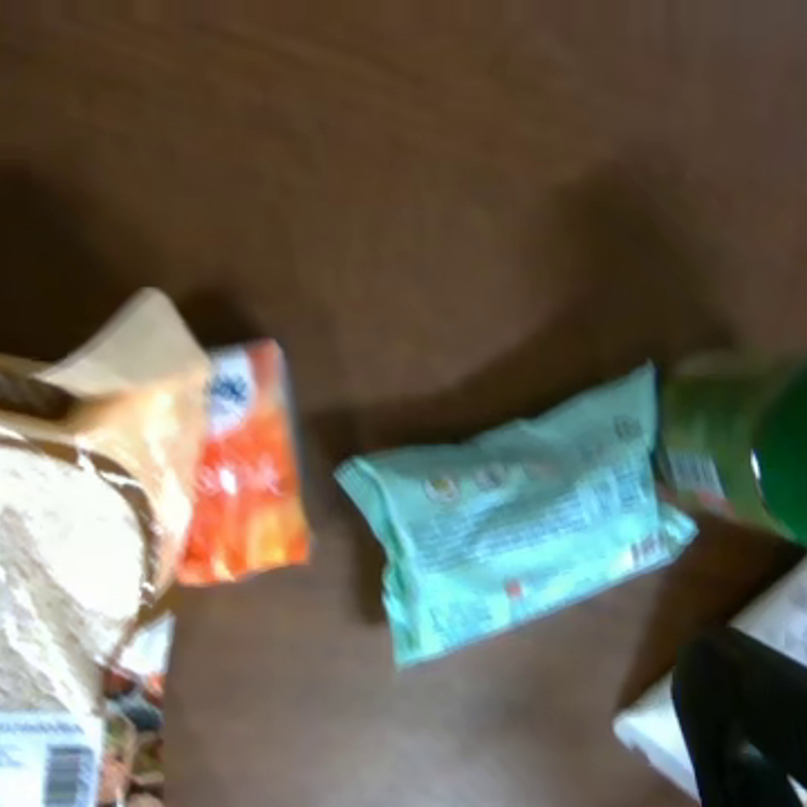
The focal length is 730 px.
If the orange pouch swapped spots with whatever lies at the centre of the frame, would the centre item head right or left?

left

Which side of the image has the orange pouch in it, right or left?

left

